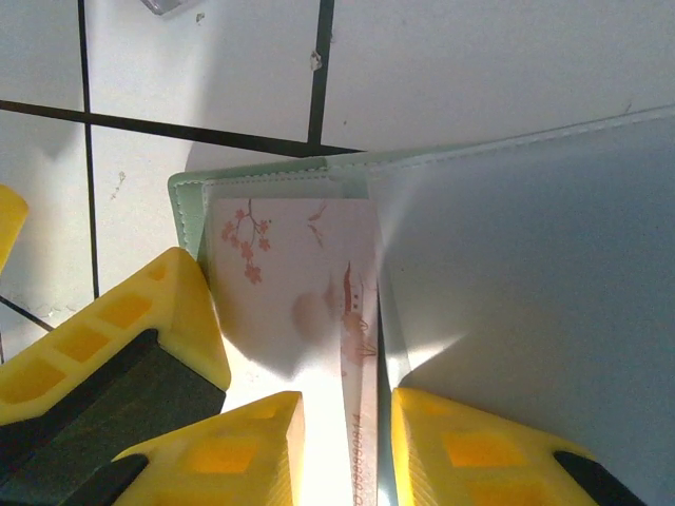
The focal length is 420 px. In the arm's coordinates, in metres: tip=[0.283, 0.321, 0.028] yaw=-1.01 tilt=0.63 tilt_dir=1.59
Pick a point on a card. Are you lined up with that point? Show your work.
Card: at (293, 263)
Going straight down, the gripper lands at: (367, 393)
Gap right in the image ≈ -0.019 m
Gap up in the image ≈ 0.032 m
Image right, in the arm's axes = (cos(yaw), sin(yaw)) = (cos(-1.01), sin(-1.01)) = (0.532, -0.847)
Image up, in the arm's axes = (-sin(yaw), cos(yaw)) = (0.847, 0.532)
Move = gap right * image right + gap up * image up = -0.019 * (0.532, -0.847) + 0.032 * (0.847, 0.532) = (0.017, 0.033) m
New position = tip + move = (0.283, 0.321) + (0.017, 0.033) = (0.300, 0.354) m
Distance to move = sqrt(0.017^2 + 0.033^2) = 0.037 m
Lined up (within 0.02 m)? 0.037 >= 0.02, so no
